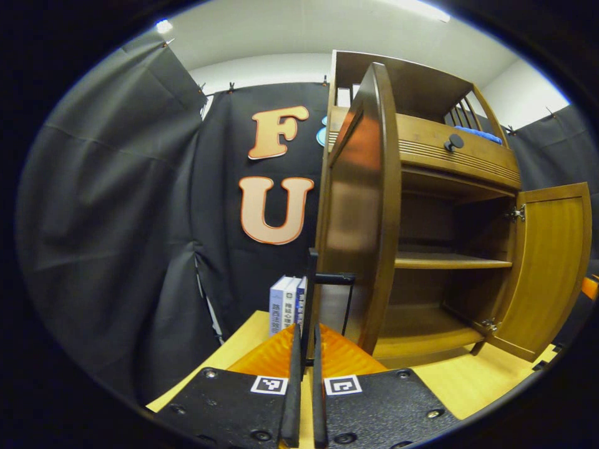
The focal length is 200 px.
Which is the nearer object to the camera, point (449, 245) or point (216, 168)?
point (449, 245)

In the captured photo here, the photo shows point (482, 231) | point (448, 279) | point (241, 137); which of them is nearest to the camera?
point (482, 231)

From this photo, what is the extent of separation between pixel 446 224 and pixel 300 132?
74.2 cm

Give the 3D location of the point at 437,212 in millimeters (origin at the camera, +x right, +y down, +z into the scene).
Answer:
(522, -53, 626)

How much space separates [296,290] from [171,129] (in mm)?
885

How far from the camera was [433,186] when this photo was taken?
43.6 centimetres

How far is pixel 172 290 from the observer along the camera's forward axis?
2.199ft

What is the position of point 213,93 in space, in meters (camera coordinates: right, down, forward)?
(-0.547, -0.909, 0.890)

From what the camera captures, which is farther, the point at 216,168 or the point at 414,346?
the point at 216,168

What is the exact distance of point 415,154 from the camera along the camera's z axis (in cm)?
32.9

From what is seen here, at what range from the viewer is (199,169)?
0.817 meters

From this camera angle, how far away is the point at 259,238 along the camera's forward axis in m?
0.822

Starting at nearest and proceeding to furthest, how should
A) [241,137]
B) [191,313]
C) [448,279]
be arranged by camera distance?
1. [448,279]
2. [191,313]
3. [241,137]

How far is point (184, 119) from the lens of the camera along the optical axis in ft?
2.348

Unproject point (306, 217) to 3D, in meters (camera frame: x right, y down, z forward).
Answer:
(0.025, -0.032, 0.784)

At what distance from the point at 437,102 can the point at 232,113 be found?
1.012 m

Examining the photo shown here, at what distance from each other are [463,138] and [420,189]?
0.812 ft

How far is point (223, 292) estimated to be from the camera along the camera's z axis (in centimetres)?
87.7

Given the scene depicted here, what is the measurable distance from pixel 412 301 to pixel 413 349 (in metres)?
0.333

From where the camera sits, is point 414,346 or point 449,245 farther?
point 449,245

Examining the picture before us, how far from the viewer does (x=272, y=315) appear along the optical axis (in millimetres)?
476

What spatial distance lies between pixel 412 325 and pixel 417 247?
329mm

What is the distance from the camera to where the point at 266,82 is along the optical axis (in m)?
0.870
